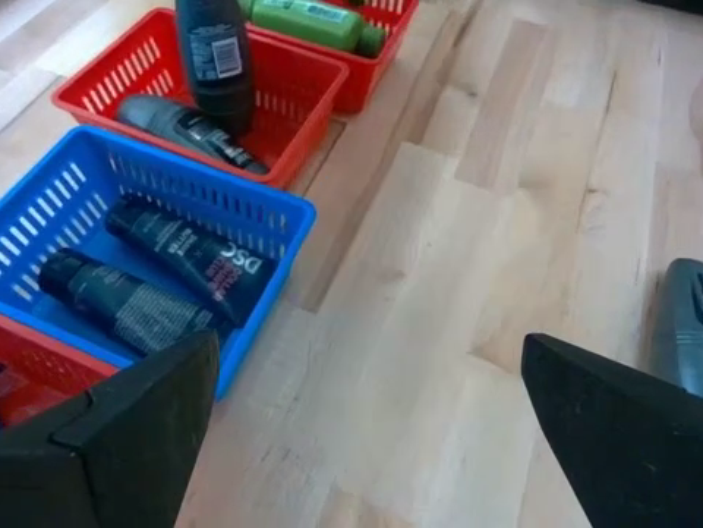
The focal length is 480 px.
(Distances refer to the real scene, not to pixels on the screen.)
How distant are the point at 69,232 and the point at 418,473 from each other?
0.777 ft

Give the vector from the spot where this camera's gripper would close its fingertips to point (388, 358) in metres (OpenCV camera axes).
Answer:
(0.016, 0.032, 0.154)

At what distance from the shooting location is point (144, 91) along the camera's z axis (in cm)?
33.3

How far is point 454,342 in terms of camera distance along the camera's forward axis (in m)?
0.272

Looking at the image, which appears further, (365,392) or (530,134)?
(530,134)

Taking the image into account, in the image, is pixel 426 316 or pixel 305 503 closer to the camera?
pixel 305 503

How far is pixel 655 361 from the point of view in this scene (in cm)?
25.5

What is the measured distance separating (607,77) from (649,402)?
0.429 m

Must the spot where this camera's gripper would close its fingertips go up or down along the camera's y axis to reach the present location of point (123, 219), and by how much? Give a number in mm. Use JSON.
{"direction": "up", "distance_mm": 46}

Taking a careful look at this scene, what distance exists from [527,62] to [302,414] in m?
0.359

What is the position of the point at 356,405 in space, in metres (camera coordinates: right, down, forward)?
(0.002, 0.074, 0.248)

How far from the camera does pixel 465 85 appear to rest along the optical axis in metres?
0.398

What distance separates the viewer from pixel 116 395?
70 mm

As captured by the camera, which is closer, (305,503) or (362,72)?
(305,503)

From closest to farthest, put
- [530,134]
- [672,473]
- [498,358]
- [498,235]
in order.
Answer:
[672,473] → [498,358] → [498,235] → [530,134]

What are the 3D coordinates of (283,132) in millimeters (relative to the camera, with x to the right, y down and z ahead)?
(-50, -96, 347)

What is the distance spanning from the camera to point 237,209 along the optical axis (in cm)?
26.8

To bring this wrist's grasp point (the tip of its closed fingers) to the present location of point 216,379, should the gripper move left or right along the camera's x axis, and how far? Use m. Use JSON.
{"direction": "left", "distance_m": 0.035}

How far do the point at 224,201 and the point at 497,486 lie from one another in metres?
0.206

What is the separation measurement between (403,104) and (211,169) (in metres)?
0.185

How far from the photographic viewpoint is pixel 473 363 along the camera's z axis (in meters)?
0.267

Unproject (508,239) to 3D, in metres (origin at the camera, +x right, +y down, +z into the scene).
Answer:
(0.102, -0.016, 0.315)

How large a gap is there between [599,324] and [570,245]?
5.7 centimetres

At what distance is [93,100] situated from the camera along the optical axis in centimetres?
29.7

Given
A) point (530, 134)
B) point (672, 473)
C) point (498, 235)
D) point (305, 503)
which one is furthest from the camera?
point (530, 134)

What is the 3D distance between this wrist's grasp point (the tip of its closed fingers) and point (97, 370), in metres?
0.140

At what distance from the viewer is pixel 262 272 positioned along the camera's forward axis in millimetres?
276
